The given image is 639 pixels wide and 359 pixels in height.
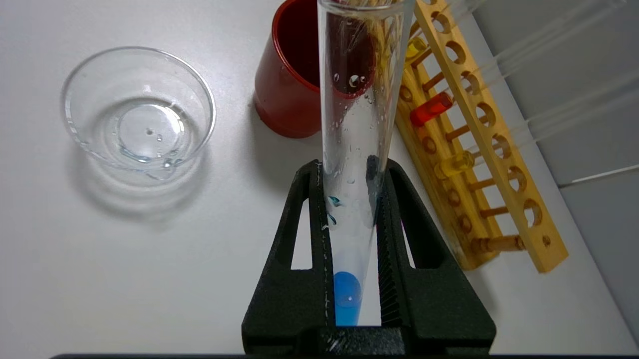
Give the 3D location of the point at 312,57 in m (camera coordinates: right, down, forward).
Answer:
(-0.007, -0.102, 0.262)

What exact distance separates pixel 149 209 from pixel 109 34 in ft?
0.463

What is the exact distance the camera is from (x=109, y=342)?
0.659 feet

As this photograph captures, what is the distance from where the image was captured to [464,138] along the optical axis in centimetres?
36.8

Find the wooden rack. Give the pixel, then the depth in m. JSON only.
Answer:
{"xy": [504, 164], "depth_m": 0.263}

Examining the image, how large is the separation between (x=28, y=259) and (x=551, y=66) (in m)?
0.537

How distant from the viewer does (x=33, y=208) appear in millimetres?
203

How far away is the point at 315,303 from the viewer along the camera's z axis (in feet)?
0.271

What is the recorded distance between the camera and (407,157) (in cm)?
33.5

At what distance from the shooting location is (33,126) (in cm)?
21.4

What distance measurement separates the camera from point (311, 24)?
0.238m

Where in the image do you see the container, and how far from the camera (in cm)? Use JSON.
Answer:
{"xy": [70, 124], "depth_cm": 19.1}

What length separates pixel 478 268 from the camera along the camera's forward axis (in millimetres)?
337

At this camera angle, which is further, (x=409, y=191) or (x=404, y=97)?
(x=404, y=97)

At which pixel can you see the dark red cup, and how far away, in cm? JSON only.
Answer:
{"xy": [284, 94], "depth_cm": 22.4}

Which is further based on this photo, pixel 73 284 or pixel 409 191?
pixel 73 284

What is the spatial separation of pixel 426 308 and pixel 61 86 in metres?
0.274

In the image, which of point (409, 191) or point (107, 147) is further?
point (107, 147)

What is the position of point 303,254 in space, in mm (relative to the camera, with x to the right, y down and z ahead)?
(-15, 58, 266)

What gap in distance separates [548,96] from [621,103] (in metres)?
0.073
